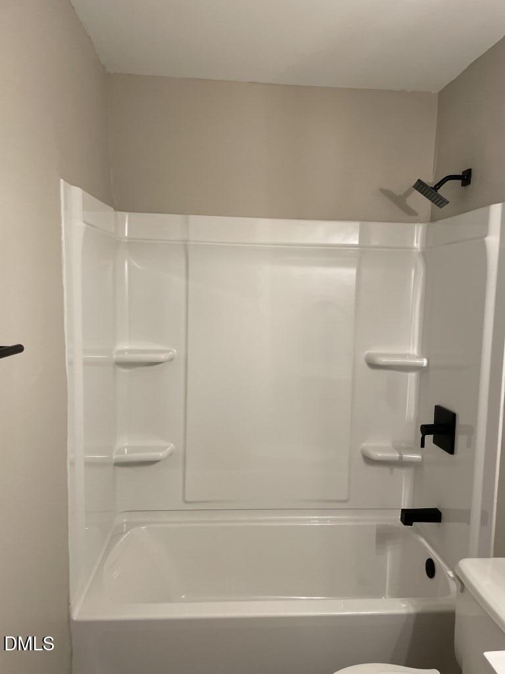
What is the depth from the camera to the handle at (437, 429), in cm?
218.7
